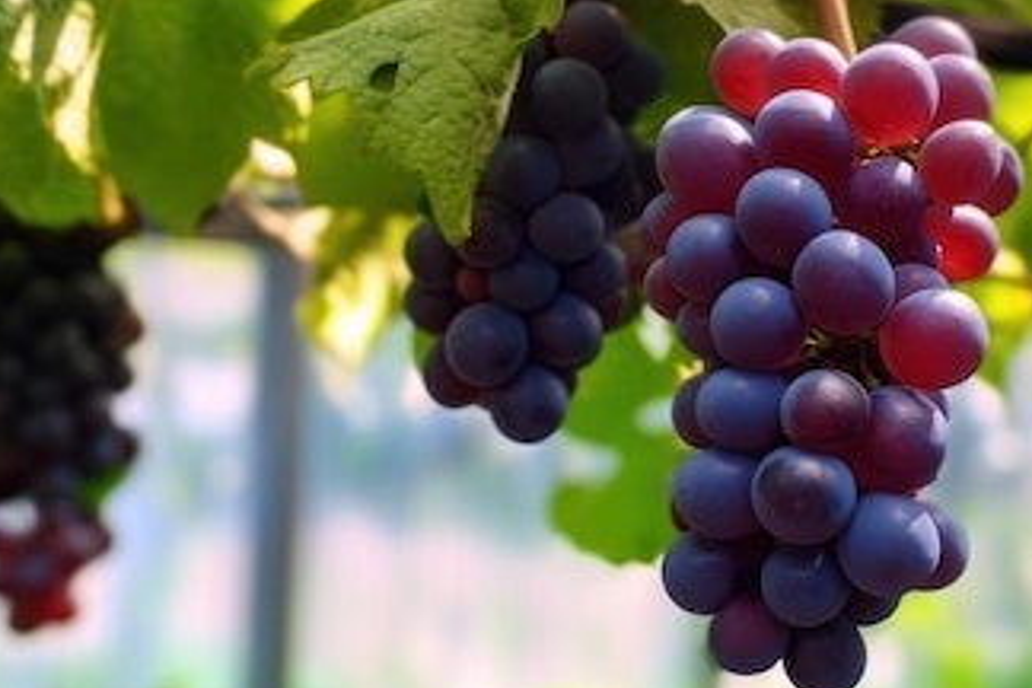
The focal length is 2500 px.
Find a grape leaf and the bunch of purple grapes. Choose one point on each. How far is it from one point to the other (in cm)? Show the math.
Grape leaf: at (437, 49), depth: about 63.0 cm
Bunch of purple grapes: at (820, 336), depth: about 61.0 cm
Gap across the image: about 12.0 cm
Depth gap = 63.0 - 61.0 = 2.0 cm
Straight-line distance = sqrt(gap across the image^2 + depth gap^2) = sqrt(12.0^2 + 2.0^2) = 12.2 cm
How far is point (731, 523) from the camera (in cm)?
57.5
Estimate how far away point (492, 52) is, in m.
0.632
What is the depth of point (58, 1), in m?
0.752
